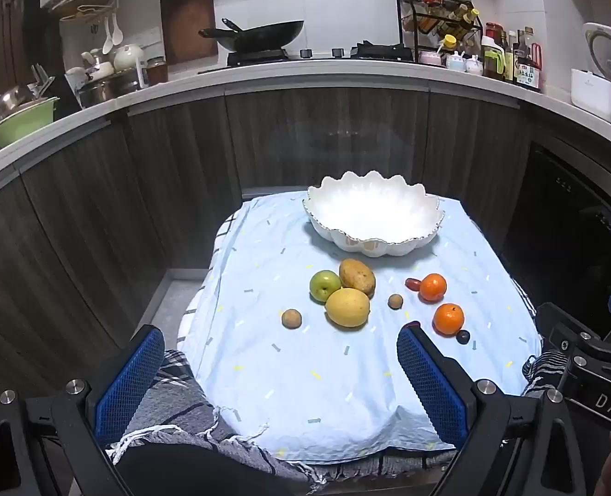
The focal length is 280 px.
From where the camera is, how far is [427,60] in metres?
0.843

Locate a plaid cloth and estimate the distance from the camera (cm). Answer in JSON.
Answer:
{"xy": [192, 412], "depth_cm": 23.8}

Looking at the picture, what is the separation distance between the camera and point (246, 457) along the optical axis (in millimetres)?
208

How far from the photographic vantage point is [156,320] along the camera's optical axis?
3.178 ft

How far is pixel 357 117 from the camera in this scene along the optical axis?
727 mm

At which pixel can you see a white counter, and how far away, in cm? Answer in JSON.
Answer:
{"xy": [237, 76], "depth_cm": 64.0}

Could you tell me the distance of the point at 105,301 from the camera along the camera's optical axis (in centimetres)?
68.3

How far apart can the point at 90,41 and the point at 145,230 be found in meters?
1.075

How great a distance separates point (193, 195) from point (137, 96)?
386 millimetres

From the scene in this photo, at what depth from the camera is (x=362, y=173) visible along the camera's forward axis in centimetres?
83.1

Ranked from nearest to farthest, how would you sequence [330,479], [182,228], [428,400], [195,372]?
1. [428,400]
2. [330,479]
3. [195,372]
4. [182,228]

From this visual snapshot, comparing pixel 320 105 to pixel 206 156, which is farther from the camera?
pixel 206 156

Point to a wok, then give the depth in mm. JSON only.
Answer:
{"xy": [261, 36], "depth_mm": 742}

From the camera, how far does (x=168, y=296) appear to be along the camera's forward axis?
107.5cm

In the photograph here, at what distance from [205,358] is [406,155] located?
75.7 cm

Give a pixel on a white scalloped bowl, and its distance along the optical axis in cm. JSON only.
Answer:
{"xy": [371, 214], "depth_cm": 62.0}

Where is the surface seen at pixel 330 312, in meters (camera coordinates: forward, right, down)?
(0.374, 0.034, 0.086)

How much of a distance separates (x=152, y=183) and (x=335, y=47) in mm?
965

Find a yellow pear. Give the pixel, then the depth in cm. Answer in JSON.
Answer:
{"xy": [347, 306], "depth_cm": 36.3}

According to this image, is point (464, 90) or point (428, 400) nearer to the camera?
point (428, 400)

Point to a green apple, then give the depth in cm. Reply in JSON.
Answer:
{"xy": [325, 285], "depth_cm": 40.8}

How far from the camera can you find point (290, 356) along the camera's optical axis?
1.142 ft

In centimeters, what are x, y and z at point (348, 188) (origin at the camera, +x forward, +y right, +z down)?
(64.3, 10.0, -13.6)
